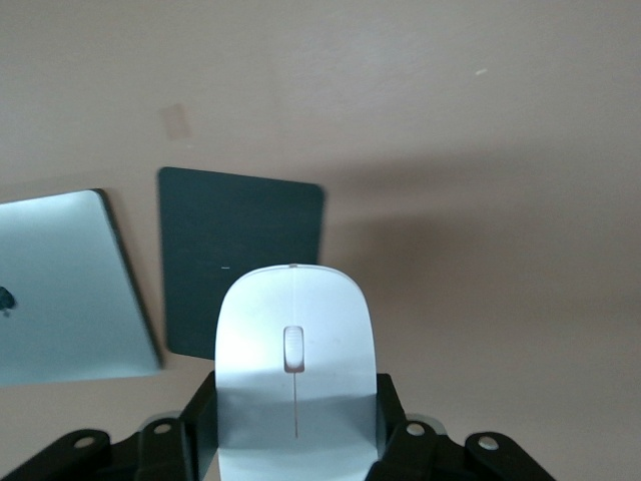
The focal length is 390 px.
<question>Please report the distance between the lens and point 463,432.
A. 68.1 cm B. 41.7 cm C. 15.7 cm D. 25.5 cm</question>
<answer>B.</answer>
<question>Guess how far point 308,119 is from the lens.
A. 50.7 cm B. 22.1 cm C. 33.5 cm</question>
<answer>C.</answer>
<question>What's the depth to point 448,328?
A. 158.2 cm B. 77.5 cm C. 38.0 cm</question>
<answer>C.</answer>
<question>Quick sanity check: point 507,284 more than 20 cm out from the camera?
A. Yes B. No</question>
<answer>A.</answer>
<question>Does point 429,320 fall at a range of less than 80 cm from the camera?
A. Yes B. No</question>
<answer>A.</answer>
